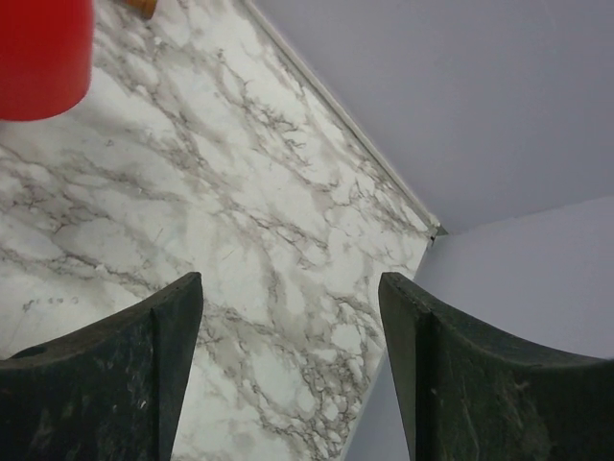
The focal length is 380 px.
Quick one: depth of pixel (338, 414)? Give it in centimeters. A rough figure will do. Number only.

50

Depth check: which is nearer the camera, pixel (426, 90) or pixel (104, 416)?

pixel (104, 416)

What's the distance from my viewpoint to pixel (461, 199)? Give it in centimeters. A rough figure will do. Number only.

66

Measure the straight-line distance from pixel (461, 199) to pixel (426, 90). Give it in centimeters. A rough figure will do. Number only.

21

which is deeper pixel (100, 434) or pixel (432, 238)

pixel (432, 238)

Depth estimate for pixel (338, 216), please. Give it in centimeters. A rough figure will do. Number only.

57

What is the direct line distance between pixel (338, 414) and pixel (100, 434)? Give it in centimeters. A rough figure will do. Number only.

48

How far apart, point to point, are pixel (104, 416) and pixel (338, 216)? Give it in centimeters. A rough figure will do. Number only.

51

